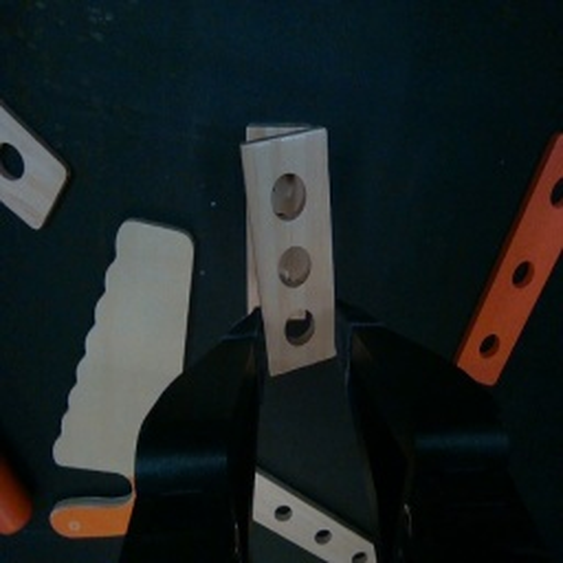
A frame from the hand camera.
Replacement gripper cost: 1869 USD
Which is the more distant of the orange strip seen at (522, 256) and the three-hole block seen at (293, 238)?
the orange strip
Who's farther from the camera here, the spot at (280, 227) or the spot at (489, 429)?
the spot at (280, 227)
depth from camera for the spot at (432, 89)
about 158 mm
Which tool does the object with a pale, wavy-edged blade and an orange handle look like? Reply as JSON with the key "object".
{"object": "toy saw"}
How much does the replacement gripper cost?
1869 USD
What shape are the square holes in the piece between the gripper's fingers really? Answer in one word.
Round
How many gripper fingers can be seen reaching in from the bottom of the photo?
Two fingers
